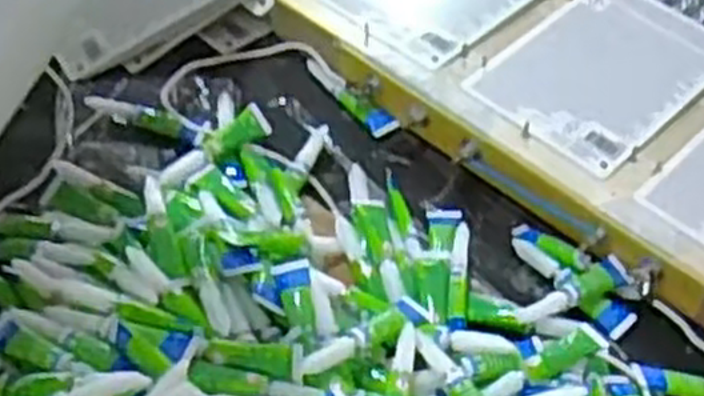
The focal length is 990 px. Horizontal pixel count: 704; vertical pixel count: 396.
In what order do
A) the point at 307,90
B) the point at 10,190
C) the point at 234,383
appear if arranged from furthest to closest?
the point at 307,90
the point at 10,190
the point at 234,383

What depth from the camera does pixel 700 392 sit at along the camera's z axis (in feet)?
1.655

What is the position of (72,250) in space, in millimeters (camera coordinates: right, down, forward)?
(-154, 29, 552)

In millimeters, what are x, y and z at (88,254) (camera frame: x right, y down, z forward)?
(-144, 31, 549)

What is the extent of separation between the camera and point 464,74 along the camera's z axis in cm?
63.6

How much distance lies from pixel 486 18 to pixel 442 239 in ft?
0.579

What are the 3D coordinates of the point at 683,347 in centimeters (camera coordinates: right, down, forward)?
(18.8, 8.5, 54.8)

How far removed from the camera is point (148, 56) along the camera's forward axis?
2.269ft

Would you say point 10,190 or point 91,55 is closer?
point 10,190

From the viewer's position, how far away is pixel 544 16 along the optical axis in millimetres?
674

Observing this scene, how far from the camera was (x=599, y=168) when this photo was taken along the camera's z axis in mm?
583

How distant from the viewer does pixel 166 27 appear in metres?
0.694

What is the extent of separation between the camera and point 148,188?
22.54 inches

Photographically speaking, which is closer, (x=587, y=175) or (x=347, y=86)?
(x=587, y=175)

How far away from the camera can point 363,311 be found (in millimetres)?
526

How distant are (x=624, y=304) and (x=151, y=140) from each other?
31.4cm

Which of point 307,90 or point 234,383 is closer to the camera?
point 234,383

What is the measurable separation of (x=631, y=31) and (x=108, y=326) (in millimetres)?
394

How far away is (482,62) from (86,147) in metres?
0.258

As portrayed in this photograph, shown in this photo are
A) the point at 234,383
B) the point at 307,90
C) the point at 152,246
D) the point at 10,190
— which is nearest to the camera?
the point at 234,383

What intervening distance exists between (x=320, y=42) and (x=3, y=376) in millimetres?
306

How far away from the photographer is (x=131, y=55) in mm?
691

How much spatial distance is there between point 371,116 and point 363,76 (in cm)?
2.7
